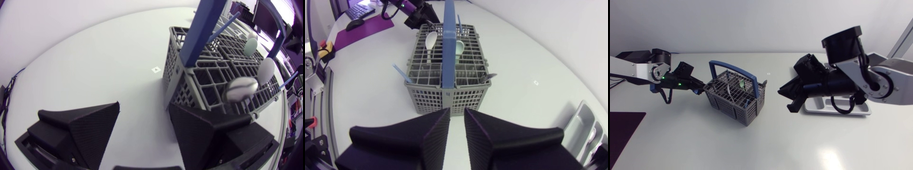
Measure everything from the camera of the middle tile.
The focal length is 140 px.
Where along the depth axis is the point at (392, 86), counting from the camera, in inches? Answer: 13.9 in.
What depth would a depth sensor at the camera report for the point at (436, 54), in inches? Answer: 10.6 in.
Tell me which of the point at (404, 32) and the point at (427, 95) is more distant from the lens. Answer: The point at (404, 32).
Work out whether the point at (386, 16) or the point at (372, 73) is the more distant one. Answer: The point at (386, 16).
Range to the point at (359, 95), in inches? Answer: 12.6 in.
